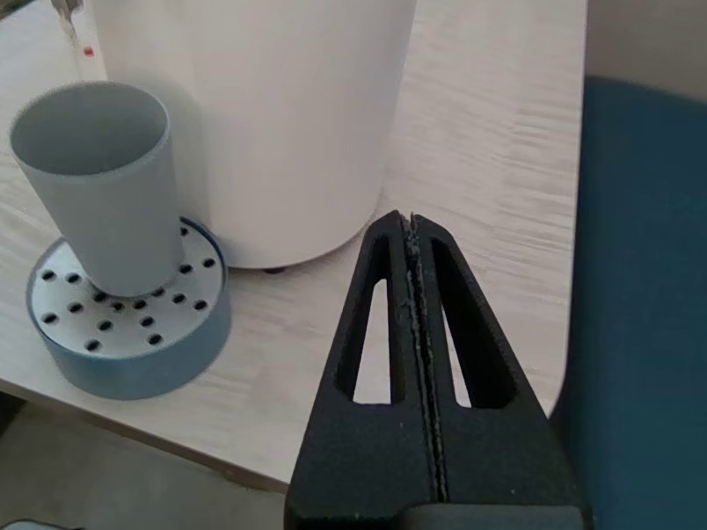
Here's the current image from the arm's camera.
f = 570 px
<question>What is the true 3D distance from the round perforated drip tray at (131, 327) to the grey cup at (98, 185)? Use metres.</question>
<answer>Roughly 0.105m</answer>
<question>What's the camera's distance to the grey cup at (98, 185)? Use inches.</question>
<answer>Roughly 10.2in</answer>
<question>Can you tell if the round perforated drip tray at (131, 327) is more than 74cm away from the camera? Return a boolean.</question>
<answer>False</answer>
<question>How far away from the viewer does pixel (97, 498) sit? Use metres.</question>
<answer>Roughly 1.030m</answer>
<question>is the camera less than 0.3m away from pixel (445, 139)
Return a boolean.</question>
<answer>False</answer>
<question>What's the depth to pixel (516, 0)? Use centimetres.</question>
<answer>Roughly 76.3cm</answer>
